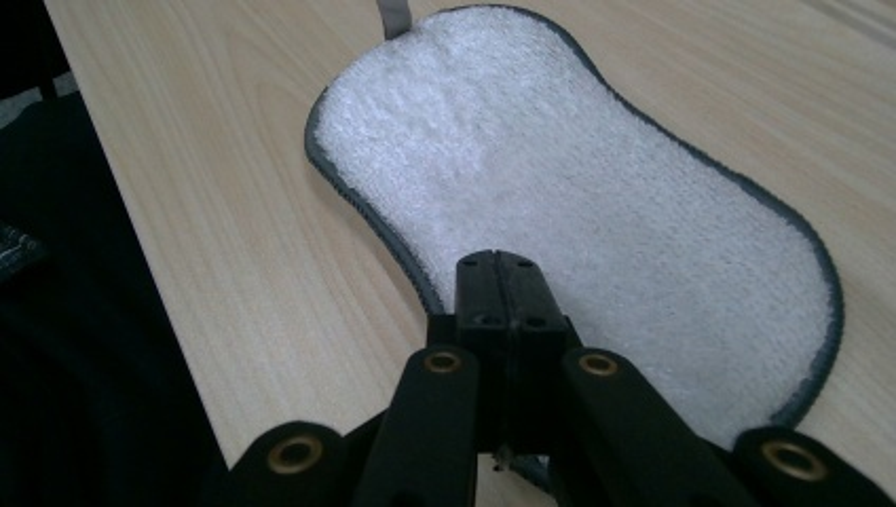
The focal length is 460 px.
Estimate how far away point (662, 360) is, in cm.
11.0
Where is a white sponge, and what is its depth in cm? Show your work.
Location: (476, 140)
Edges: (357, 61), (805, 411)
Span in pixels = √((805 − 357)² + (411 − 61)²) = 569 px
Actual span ≈ 16.2 cm
Distance = focal length × actual span / span in pixels = 460 × 16.2 / 569 = 13.1 cm
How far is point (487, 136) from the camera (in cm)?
13.9
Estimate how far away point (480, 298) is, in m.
0.084
